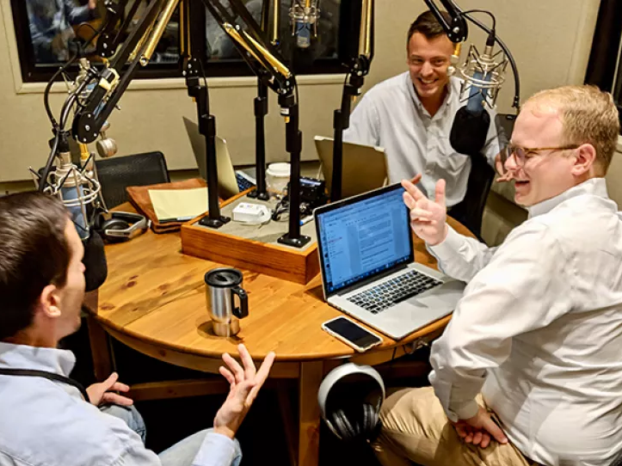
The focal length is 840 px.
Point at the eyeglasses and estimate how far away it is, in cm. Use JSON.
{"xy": [523, 155], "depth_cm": 161.1}
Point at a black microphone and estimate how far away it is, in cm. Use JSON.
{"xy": [477, 99], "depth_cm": 198.3}
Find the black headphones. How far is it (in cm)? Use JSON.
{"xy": [352, 402], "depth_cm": 177.6}
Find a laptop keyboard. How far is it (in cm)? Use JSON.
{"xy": [393, 291], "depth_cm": 185.8}
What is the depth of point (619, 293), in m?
1.555
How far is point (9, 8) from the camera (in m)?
2.525
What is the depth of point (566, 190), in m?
1.587
